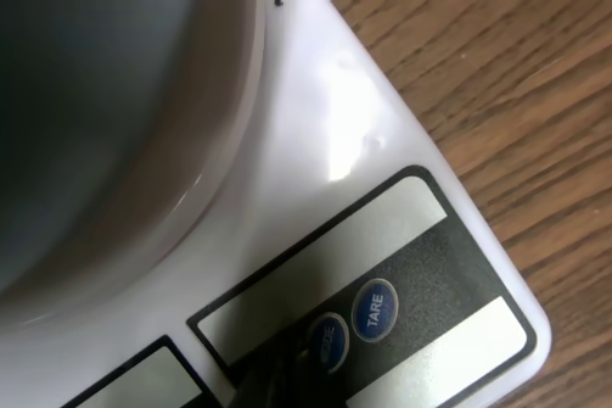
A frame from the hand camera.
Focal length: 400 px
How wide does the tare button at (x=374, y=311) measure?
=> 11 millimeters
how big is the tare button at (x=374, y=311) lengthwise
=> 15 millimeters
